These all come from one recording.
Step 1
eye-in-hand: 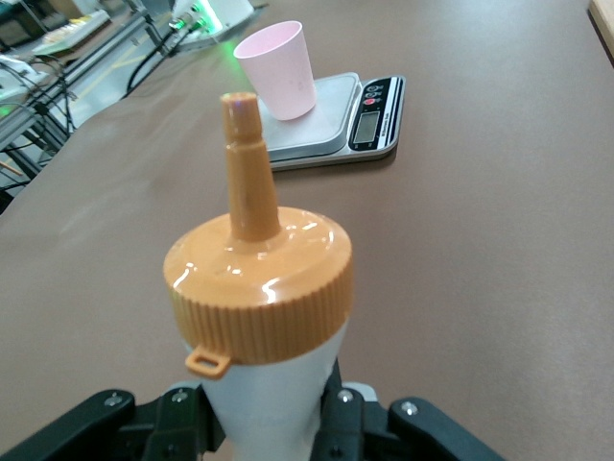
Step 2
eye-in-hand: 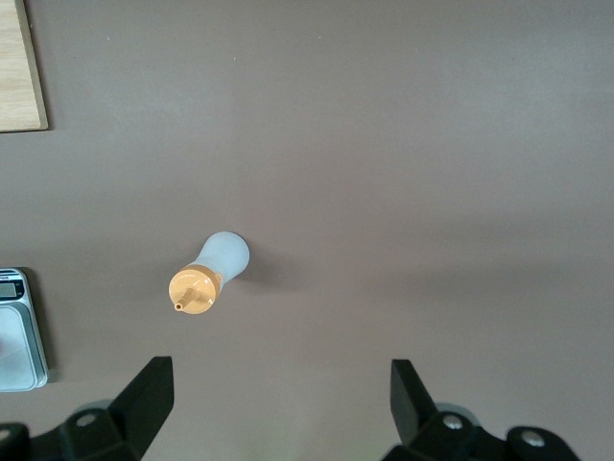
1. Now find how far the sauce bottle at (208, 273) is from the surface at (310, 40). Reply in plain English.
About 335 mm, straight-line.
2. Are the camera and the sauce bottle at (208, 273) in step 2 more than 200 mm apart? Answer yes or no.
yes
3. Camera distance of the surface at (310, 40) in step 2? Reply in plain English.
The depth is 498 mm.
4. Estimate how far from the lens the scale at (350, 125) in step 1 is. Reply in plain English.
Close to 407 mm.
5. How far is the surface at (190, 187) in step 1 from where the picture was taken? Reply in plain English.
Roughly 479 mm from the viewpoint.
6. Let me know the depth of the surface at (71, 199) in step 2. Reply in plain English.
554 mm, roughly.
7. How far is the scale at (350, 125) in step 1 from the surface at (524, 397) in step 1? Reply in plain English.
300 mm or so.
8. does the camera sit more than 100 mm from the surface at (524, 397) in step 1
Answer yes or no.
yes
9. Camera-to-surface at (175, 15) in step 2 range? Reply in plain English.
The camera is 496 mm from the surface at (175, 15) in step 2.
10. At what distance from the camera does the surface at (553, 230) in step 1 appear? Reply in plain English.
269 mm, roughly.
